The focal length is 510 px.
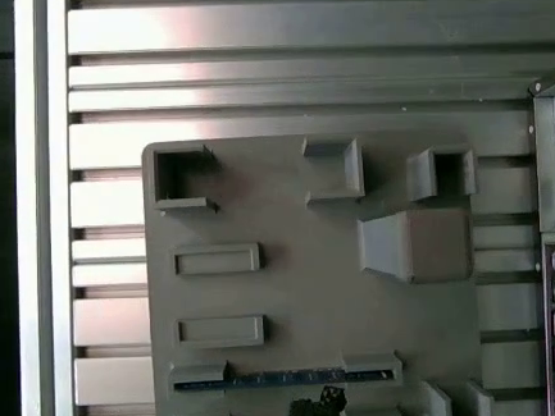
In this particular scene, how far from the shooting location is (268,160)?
338mm

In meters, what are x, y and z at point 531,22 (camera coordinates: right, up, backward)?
(0.176, 0.129, -0.352)

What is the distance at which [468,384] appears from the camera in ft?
1.05

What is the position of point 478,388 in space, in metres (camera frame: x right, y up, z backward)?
(0.125, -0.112, -0.310)

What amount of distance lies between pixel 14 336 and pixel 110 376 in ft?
3.07

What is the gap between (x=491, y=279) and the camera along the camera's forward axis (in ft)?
1.13

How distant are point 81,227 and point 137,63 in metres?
0.12

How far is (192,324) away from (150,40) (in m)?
0.20

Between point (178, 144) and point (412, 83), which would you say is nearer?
point (178, 144)

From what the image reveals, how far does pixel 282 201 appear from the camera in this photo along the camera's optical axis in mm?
337

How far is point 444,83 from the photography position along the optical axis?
1.147 feet

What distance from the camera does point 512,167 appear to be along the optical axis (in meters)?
0.35

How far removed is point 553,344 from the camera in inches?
12.53

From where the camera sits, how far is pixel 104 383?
33.7 centimetres

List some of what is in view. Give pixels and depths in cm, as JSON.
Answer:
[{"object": "table", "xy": [258, 36], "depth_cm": 35.1}]

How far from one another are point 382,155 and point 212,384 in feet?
0.60

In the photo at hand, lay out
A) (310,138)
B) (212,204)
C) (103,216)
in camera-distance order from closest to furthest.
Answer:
(310,138) < (212,204) < (103,216)
